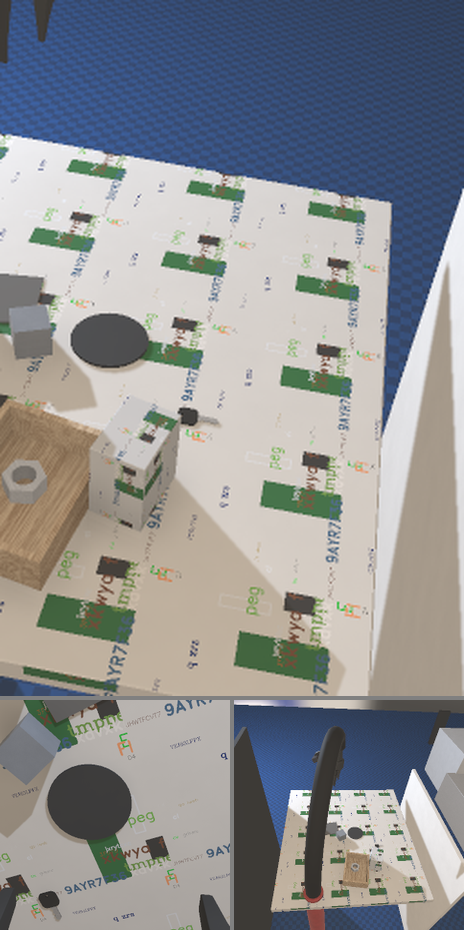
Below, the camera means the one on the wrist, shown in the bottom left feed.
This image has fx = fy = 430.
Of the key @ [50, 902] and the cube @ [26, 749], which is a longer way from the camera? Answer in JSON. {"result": "key"}
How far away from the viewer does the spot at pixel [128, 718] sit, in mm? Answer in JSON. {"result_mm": 423}
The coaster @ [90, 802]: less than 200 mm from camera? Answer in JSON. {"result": false}
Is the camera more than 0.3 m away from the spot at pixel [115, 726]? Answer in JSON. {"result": true}
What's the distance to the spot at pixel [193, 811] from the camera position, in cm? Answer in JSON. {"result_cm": 47.4}
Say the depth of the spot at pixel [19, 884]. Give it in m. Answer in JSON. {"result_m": 0.531}
